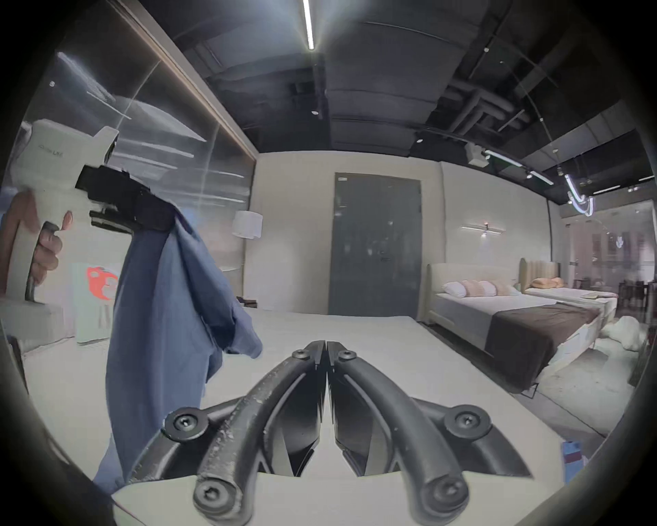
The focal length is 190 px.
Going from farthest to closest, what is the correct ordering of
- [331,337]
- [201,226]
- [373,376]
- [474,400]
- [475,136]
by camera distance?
1. [475,136]
2. [201,226]
3. [331,337]
4. [474,400]
5. [373,376]

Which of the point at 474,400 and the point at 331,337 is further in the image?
the point at 331,337

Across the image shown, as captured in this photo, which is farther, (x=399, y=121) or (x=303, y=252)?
(x=303, y=252)

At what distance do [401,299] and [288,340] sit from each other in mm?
2430

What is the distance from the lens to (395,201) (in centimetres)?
285.9

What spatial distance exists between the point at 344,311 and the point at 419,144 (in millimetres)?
3173

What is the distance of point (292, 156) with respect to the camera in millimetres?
2956

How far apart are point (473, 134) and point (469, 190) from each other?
128.0cm

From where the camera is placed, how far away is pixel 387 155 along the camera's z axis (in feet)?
9.388

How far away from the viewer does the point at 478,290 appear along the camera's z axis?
217.7 centimetres

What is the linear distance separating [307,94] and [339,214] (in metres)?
2.118

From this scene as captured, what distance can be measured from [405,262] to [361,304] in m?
0.935

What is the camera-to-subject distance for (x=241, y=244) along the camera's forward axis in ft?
9.192

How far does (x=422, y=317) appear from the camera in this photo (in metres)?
2.814

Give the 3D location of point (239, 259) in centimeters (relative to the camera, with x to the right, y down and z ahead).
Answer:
(-135.0, -6.2, 276.3)

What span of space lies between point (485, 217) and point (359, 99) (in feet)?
9.439

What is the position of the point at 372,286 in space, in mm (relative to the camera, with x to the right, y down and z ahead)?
(662, 346, 2879)

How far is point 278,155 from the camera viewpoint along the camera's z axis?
297.3 centimetres

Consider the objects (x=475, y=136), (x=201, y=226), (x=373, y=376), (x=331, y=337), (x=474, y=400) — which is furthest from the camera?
(x=475, y=136)

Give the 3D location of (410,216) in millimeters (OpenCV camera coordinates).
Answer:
(1297, -745, 2845)

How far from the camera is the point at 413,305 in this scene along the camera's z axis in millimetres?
2844

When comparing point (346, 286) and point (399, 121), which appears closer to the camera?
point (399, 121)

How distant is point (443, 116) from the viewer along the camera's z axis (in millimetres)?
2378
